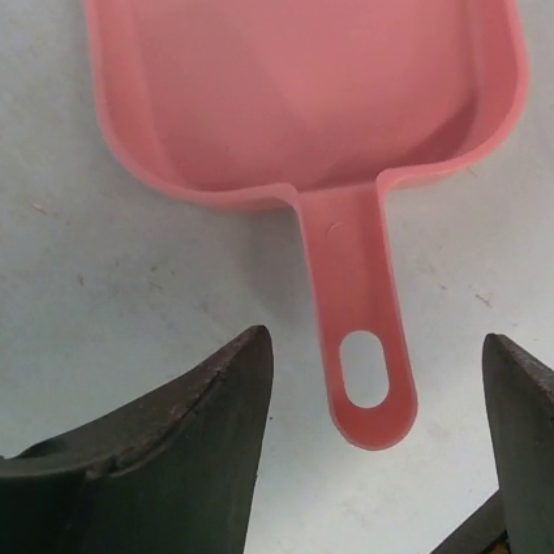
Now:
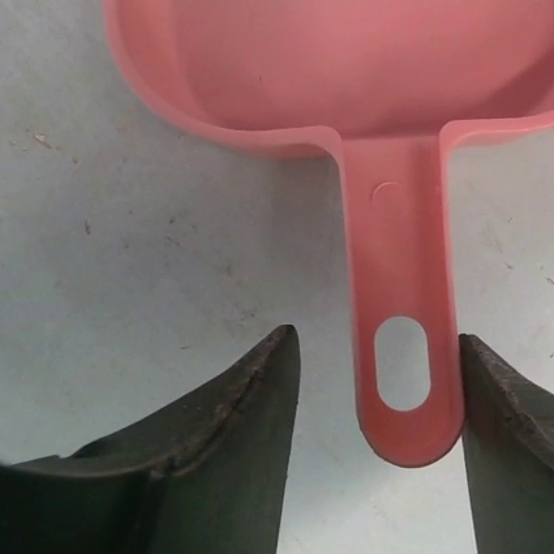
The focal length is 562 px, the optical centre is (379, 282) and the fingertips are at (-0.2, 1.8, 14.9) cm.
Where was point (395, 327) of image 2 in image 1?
[356, 339]
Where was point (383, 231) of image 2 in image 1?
[338, 263]
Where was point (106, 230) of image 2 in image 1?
[96, 280]
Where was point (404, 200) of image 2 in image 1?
[353, 237]
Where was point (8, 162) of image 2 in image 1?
[9, 228]
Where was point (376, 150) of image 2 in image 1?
[326, 198]
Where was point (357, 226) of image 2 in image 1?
[316, 260]
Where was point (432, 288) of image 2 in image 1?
[383, 307]
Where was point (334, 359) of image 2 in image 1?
[301, 381]
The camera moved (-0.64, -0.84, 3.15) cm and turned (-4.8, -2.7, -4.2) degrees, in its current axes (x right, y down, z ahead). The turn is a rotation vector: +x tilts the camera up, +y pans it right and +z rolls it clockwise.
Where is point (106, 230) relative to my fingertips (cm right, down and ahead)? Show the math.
Match in image 1: (96, 280)
Lens distortion: small
Without the rotation = (96, 280) rotated by (4.8, 2.7, 4.2) degrees = (130, 214)
Shift in x = 130 - 106 = 24 px
Pixels from centre = 130 - 379 = -249 px
Depth = (focal length * move right - pixels from centre * move ahead) / shift = (562 * (-0.64) - (-249) * 3.15) / 24 = (-359.68 - (-784.35)) / 24 = 424.67 / 24 = 17.7 cm
Right of the camera = (x - centre x) * depth / focal length = (106 - 379) * 17.7 / 562 = -8.6 cm
Down from the camera = (y - centre y) * depth / focal length = (230 - 282) * 17.7 / 562 = -1.6 cm
From the fingertips = (right, down, depth) - fingertips = (-8.6, -1.6, 17.7) - (-0.2, 1.8, 14.9) = (-8.4, -3.4, 2.8) cm
Would the fingertips close on that exact spot? no
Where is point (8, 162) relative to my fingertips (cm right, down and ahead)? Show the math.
Match in image 1: (9, 228)
Lens distortion: small
Without the rotation = (9, 228) rotated by (4.8, 2.7, 4.2) degrees = (48, 157)
Shift in x = 48 - 8 = 40 px
Pixels from centre = 48 - 379 = -331 px
Depth = (focal length * move right - pixels from centre * move ahead) / shift = (562 * (-0.64) - (-331) * 3.15) / 40 = (-359.68 - (-1042.65)) / 40 = 682.97 / 40 = 17.1 cm
Right of the camera: about -11.5 cm
Down from the camera: about -3.7 cm
From the fingertips = (right, down, depth) - fingertips = (-11.5, -3.7, 17.1) - (-0.2, 1.8, 14.9) = (-11.3, -5.5, 2.2) cm
Would the fingertips close on that exact spot? no
